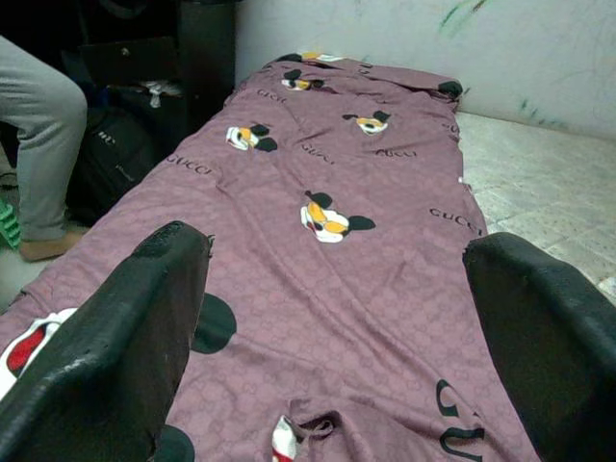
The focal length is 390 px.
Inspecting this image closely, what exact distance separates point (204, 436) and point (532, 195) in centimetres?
83.8

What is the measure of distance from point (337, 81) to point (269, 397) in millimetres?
1014

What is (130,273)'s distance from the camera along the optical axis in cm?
6.9

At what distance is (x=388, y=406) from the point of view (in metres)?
0.402

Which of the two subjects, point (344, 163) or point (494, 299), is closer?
point (494, 299)

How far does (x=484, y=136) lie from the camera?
115.8cm

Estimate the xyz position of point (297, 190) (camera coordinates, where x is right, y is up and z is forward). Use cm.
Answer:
(-1.6, 6.9, 74.0)

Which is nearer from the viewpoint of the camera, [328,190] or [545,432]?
[545,432]

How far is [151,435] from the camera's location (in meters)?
0.070

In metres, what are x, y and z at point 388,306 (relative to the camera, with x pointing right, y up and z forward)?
(0.110, -0.106, 0.527)

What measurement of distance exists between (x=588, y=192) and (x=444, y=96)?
472mm

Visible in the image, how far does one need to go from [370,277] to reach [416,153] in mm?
455

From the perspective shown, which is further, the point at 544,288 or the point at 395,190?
the point at 395,190

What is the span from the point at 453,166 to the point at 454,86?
1.411 ft

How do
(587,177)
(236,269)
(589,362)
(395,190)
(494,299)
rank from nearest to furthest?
(589,362) → (494,299) → (236,269) → (395,190) → (587,177)

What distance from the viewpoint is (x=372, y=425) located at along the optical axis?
331 mm

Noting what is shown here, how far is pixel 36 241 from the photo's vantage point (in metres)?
1.075

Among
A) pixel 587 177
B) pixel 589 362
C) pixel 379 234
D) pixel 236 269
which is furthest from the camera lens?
pixel 587 177

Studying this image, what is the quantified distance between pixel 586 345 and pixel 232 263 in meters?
0.528

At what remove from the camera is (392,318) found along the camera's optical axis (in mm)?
511

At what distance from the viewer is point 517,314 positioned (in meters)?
0.080

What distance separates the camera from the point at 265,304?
0.511m

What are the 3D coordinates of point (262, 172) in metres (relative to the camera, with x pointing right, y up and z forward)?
(-0.087, 0.107, 0.781)
